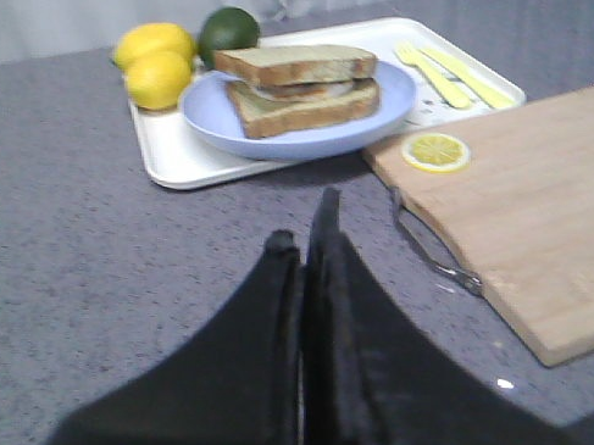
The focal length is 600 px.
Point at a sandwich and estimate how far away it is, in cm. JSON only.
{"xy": [320, 85], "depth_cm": 54.8}
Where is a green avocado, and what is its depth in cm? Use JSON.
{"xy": [231, 28], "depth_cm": 66.1}
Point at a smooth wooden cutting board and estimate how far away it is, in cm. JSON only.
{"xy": [575, 205], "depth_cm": 44.5}
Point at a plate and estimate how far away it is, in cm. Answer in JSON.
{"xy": [209, 111], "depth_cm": 58.2}
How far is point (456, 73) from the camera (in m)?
0.67
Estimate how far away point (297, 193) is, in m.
0.50
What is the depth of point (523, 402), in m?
0.33
